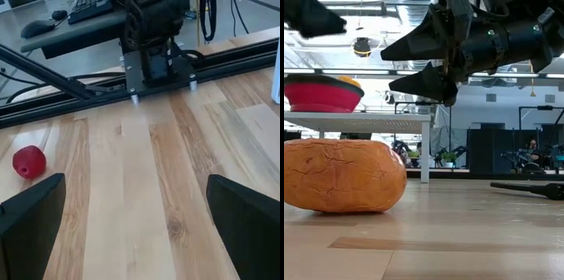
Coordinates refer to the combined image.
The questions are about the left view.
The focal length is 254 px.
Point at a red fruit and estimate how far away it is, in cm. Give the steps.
Position in the image: (29, 161)
Edges: (14, 170), (44, 155)
Apparent size = √((44 − 14)² + (170 − 155)²) = 34 px
Physical size ≈ 4.5 cm
Depth = focal length × physical size ÷ apparent size = 254 × 4.5 ÷ 34 = 33.6 cm
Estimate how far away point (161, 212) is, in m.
0.27
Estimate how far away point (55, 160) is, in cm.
38.8
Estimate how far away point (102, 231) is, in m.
0.27
